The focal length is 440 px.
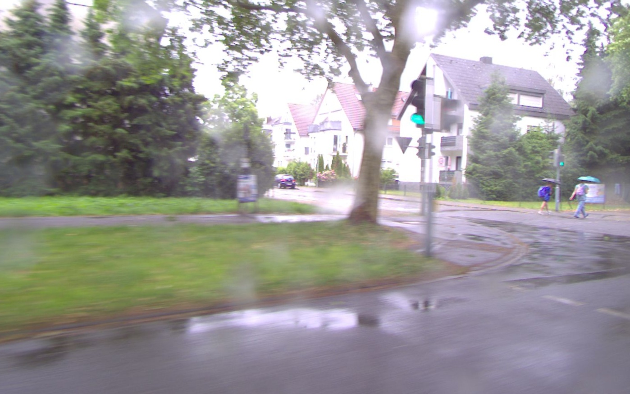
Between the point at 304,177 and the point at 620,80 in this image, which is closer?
the point at 620,80

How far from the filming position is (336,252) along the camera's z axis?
737cm

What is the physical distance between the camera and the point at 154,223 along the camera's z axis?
9746mm

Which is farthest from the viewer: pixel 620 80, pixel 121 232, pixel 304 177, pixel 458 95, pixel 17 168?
pixel 304 177

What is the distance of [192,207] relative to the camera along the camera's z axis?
44.9 feet

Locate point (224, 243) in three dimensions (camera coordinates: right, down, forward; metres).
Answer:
(-1.58, 0.77, 7.76)

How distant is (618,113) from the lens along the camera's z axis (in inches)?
1454

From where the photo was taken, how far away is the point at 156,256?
6.58m

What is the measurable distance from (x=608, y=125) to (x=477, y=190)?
1219 cm

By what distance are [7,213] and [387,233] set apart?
917 centimetres

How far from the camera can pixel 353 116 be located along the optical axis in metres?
53.4

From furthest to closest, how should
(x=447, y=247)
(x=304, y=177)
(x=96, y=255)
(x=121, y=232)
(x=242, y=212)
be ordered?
(x=304, y=177) → (x=242, y=212) → (x=447, y=247) → (x=121, y=232) → (x=96, y=255)

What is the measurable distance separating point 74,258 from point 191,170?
16.8 meters

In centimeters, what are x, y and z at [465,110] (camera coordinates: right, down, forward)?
(1218, -678, 3573)

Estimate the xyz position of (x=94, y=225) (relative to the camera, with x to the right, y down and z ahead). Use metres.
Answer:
(-4.62, 0.57, 9.35)

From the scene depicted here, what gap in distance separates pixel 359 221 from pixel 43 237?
637cm

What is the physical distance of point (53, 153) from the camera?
19796 millimetres

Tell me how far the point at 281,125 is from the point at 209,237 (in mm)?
63662

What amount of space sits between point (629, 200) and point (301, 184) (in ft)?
94.1

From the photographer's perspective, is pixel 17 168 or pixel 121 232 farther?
pixel 17 168

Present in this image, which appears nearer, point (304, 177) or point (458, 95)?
point (458, 95)

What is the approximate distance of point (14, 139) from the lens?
19.3 m

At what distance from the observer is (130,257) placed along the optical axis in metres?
6.46
